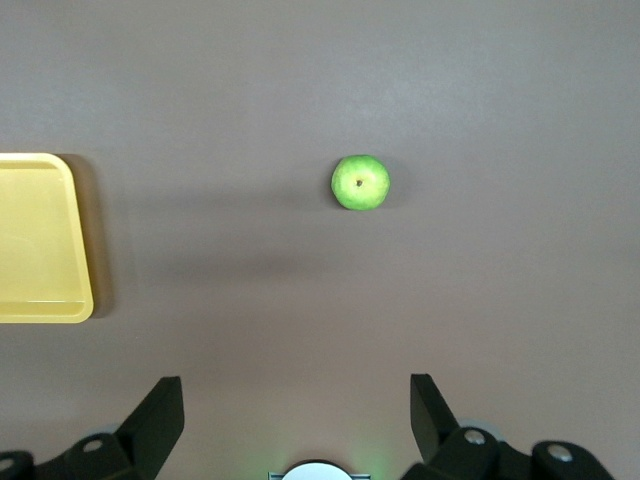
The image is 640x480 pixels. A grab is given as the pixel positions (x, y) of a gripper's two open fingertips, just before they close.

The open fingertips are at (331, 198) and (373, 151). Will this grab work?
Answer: Yes

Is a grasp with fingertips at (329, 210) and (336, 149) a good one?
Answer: No

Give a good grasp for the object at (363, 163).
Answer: [[331, 197], [389, 166]]

